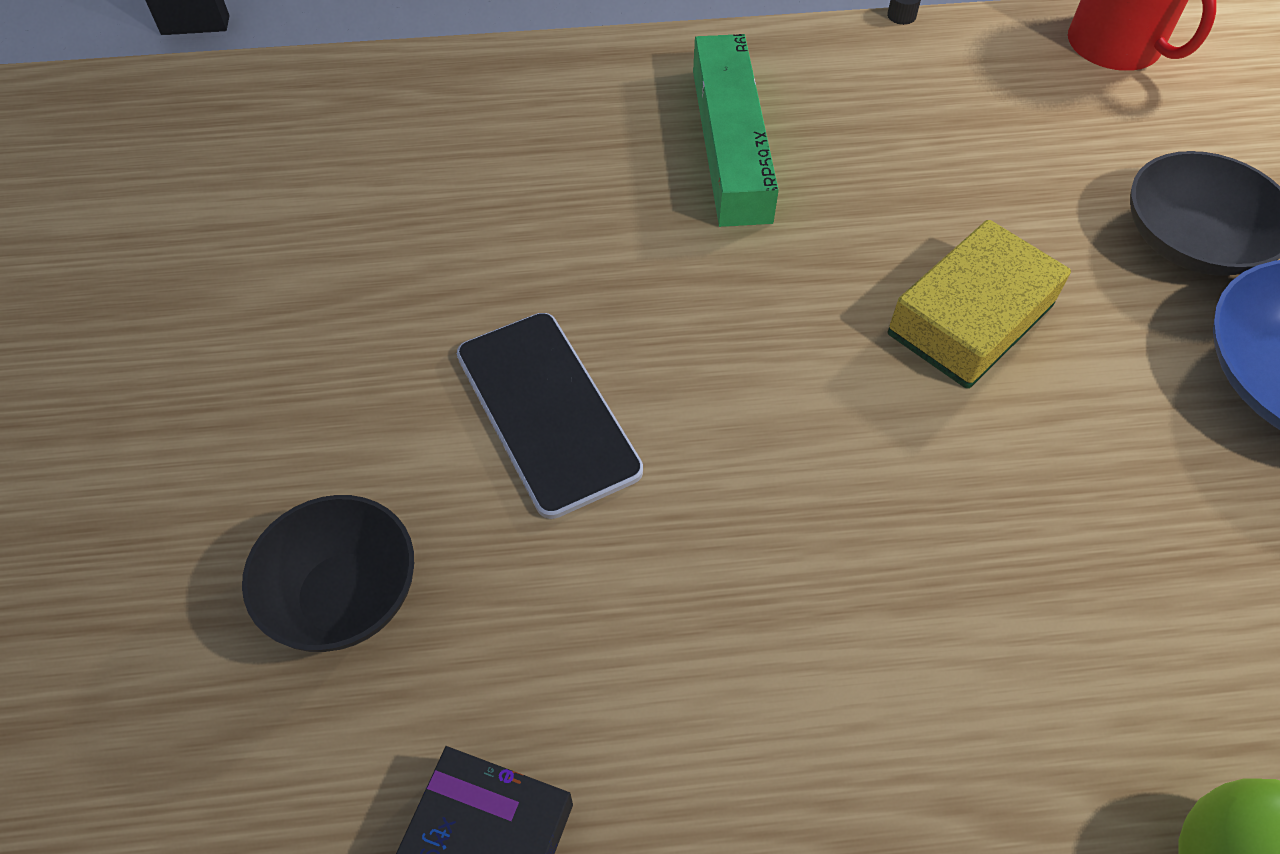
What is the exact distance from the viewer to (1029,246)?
2.385 feet

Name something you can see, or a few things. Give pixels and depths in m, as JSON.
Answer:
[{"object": "box", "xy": [734, 132], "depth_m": 0.796}]

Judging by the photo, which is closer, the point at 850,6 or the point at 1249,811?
the point at 1249,811

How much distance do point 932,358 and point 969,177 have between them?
0.20m

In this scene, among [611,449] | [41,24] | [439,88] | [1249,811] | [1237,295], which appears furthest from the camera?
[41,24]

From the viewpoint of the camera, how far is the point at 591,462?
2.179ft

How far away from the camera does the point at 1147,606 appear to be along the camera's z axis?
618mm

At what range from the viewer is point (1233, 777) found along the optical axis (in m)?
0.56

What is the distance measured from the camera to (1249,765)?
56.6 cm

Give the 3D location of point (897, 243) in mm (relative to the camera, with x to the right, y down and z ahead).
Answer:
(198, -141, 782)

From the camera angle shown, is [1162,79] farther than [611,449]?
Yes

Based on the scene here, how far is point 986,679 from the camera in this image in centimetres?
59.3

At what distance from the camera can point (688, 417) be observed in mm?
694

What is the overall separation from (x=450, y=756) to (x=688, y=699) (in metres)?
0.14

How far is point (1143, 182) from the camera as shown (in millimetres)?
784

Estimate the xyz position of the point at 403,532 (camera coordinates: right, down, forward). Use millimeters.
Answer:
(-140, 63, 604)

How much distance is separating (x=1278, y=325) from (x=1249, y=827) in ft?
1.31

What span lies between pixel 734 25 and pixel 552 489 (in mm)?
512
